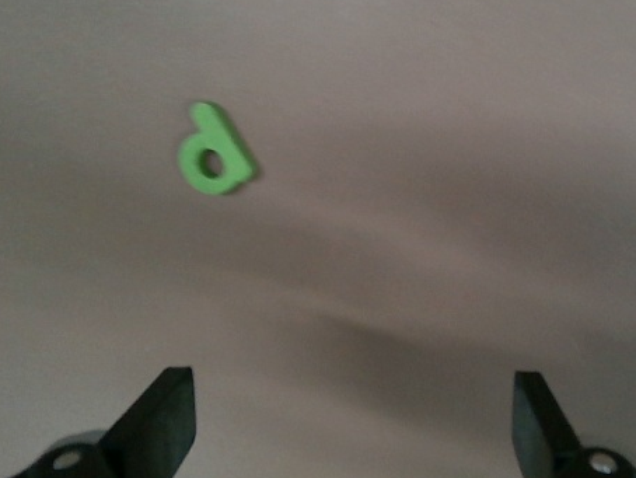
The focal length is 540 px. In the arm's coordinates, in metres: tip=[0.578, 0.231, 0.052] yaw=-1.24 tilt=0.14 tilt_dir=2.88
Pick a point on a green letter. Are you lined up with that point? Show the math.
Green letter: pixel (217, 140)
Where the gripper would land: (377, 300)
Gap right in the picture ~ -0.057 m
Gap up in the picture ~ 0.067 m
Picture right, in the arm's axes = (cos(yaw), sin(yaw)) = (cos(-1.24), sin(-1.24)) = (0.325, -0.946)
Picture up, in the arm's axes = (-sin(yaw), cos(yaw)) = (0.946, 0.325)
Move = gap right * picture right + gap up * picture up = -0.057 * (0.325, -0.946) + 0.067 * (0.946, 0.325) = (0.045, 0.076) m
New position = tip + move = (0.578, 0.231) + (0.045, 0.076) = (0.623, 0.307) m
Distance to move = sqrt(0.045**2 + 0.076**2) = 0.088 m
Lined up (within 0.02 m)? 0.088 >= 0.02, so no
